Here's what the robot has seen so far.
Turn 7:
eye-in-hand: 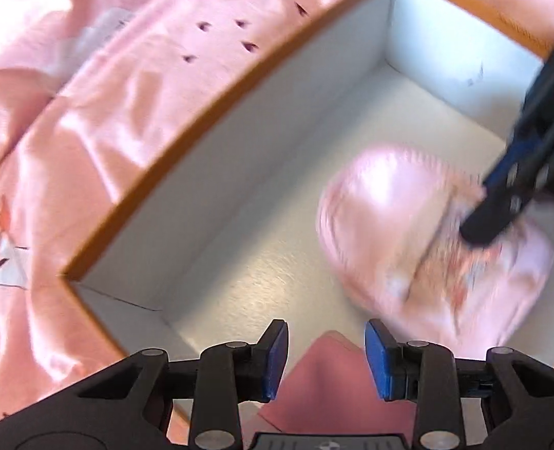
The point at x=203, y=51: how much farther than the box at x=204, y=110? 13.6 cm.
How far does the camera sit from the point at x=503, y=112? 25.1 cm.
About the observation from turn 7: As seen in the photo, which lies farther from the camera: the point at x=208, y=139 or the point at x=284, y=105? The point at x=284, y=105.
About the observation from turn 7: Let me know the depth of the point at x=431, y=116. 28.4 cm.
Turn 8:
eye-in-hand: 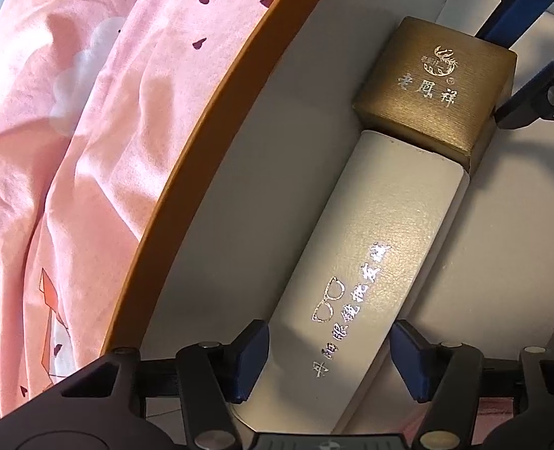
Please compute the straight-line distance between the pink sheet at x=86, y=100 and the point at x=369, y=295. 33.6 cm.
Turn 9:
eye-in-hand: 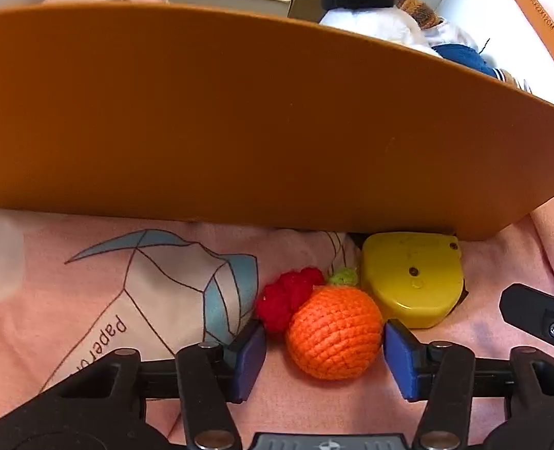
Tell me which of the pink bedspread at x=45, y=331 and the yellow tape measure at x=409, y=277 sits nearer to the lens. The pink bedspread.
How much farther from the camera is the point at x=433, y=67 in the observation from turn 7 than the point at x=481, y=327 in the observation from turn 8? 13.0 cm.
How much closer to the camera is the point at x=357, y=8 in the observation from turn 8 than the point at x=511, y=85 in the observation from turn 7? 10.5 cm.
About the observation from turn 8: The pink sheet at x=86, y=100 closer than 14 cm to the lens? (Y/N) N.
